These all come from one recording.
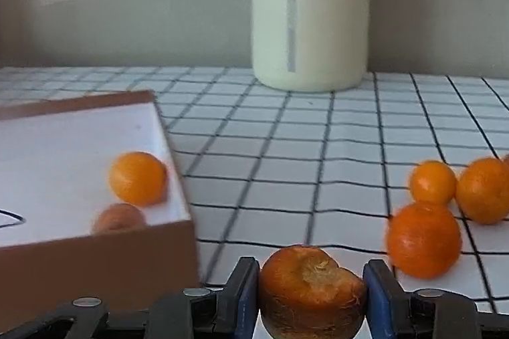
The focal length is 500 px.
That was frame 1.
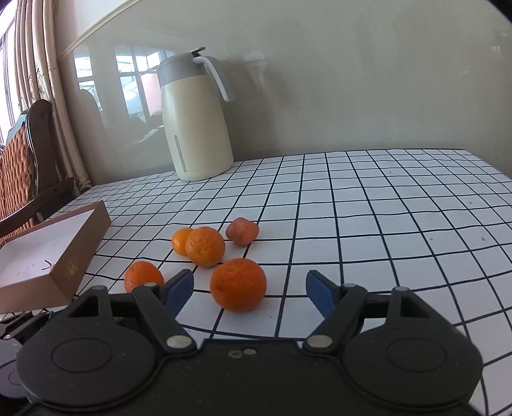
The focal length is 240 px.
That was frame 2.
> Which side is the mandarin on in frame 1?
Right
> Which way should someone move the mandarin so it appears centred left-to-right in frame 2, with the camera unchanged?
Right
